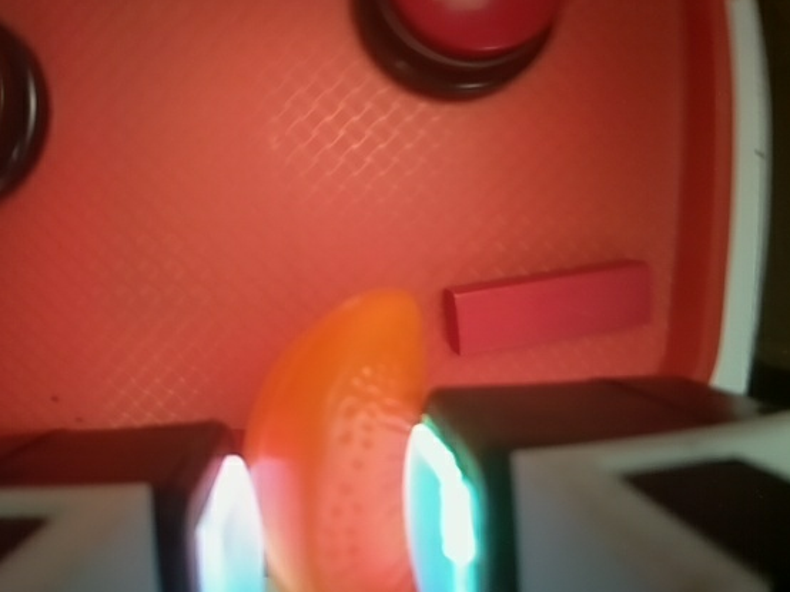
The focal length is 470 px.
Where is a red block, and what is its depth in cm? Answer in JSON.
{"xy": [551, 307], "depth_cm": 20.2}
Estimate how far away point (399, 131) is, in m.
0.202
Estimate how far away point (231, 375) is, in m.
0.214
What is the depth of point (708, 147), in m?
0.199
